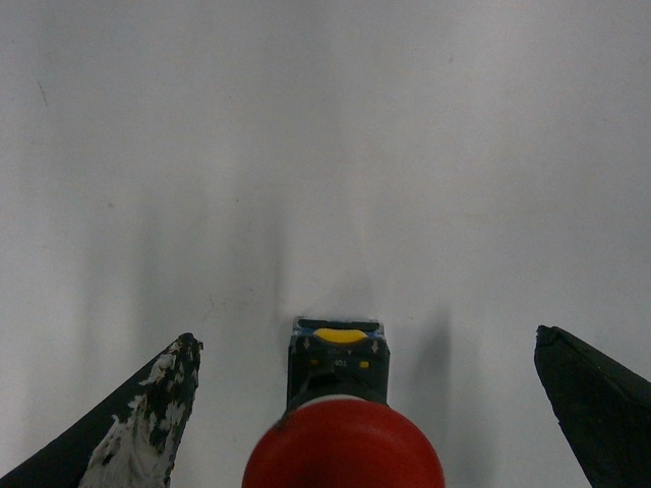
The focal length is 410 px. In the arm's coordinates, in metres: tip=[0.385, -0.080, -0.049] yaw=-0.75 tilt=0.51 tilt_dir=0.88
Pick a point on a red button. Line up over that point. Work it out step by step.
Red button: at (342, 452)
Going straight down, the gripper lands at: (366, 321)
Error right in the picture ≈ -0.006 m
Error up in the picture ≈ -0.011 m
Picture right, in the arm's axes = (cos(yaw), sin(yaw)) = (cos(-0.75), sin(-0.75)) = (0.732, -0.682)
Picture up, in the arm's axes = (-sin(yaw), cos(yaw)) = (0.682, 0.732)
Move = error right * picture right + error up * picture up = -0.006 * (0.732, -0.682) + (-0.011) * (0.682, 0.732) = (-0.012, -0.004) m
Goal = tip + move = (0.385, -0.080) + (-0.012, -0.004) = (0.373, -0.084) m
Distance to move = sqrt((-0.012)^2 + (-0.004)^2) = 0.013 m
Already lined up (within 0.02 m)? 0.013 < 0.02, so yes
